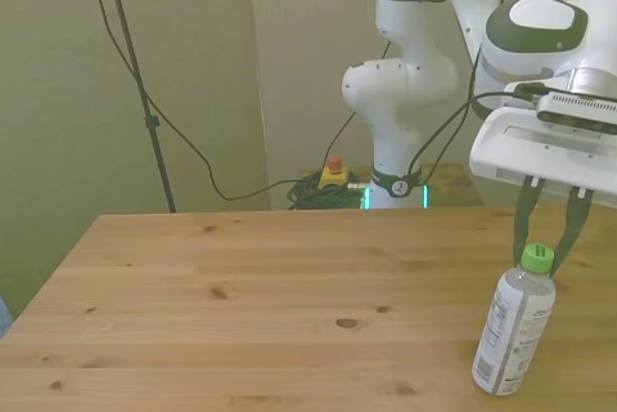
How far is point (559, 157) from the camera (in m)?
0.54
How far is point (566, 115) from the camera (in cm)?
54.5
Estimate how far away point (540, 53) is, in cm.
56.2
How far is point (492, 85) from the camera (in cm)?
63.1
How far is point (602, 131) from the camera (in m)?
0.54
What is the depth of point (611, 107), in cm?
52.6
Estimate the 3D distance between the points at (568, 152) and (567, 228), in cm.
8.7
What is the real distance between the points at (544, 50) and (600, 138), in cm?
11.7
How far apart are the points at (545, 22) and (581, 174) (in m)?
0.18
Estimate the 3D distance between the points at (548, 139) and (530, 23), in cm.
13.3
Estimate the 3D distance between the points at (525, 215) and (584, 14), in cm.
23.9
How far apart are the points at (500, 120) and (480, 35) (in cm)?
21.9
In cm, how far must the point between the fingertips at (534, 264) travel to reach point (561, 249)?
3.0
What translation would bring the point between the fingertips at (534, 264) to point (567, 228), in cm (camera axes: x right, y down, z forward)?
3.2, -3.7, -0.5
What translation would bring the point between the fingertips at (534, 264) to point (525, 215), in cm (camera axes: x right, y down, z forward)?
-0.5, -5.1, 1.1
